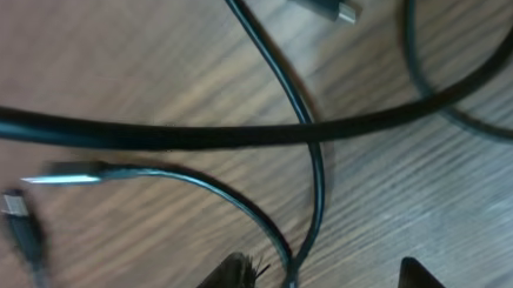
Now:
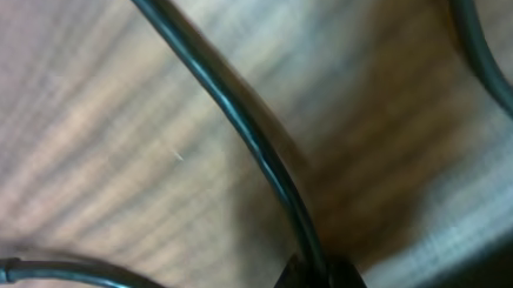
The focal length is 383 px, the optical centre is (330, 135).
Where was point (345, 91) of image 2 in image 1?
[351, 85]
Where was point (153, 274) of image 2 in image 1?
[230, 182]
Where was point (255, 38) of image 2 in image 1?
[307, 55]
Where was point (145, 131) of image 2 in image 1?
[238, 99]
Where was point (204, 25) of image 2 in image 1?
[280, 47]
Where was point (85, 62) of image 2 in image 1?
[209, 60]
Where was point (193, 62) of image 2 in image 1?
[275, 66]
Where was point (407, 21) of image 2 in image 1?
[384, 54]
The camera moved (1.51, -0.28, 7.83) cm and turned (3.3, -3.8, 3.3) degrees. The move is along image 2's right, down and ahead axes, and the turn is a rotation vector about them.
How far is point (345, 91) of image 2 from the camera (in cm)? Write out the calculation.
Match in image 1: (351, 85)
Lens distortion: small
Corrected for the turn = (351, 85) rotated by (-3.3, 3.8, -3.3) degrees = (374, 105)
Disparity in x = 374 - 345 = 29 px
Pixels from centre = 374 - 330 = 44 px
Depth = (focal length * move right - pixels from centre * move ahead) / disparity = (383 * 1.51 - 44 * 7.83) / 29 = (578.33 - 344.52) / 29 = 233.81 / 29 = 8.1 cm
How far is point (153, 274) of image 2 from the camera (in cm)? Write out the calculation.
Match in image 1: (230, 182)
Lens distortion: small
Corrected for the turn = (230, 182) rotated by (-3.3, 3.8, -3.3) degrees = (259, 209)
Disparity in x = 259 - 153 = 106 px
Pixels from centre = 259 - 330 = -71 px
Depth = (focal length * move right - pixels from centre * move ahead) / disparity = (383 * 1.51 - (-71) * 7.83) / 106 = (578.33 - (-555.93)) / 106 = 1134.26 / 106 = 10.7 cm
